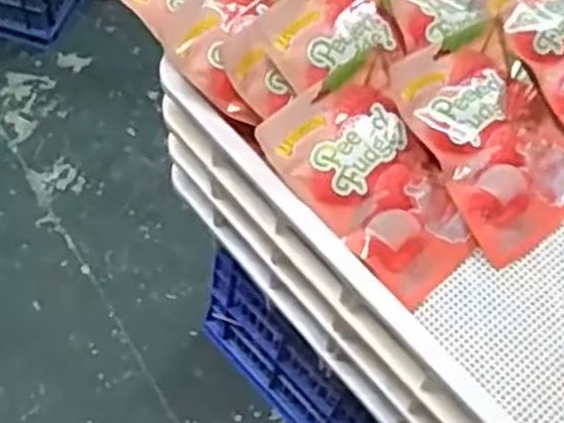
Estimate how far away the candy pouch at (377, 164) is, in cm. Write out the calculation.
Endpoints: (308, 90), (439, 285)
Actual span ≈ 22.0 cm
Apparent span = √((439 - 308)² + (285 - 90)²) = 235 px
Focal length ≈ 780 px
Distance = focal length × actual span / apparent span = 780 × 22.0 / 235 = 73.0 cm
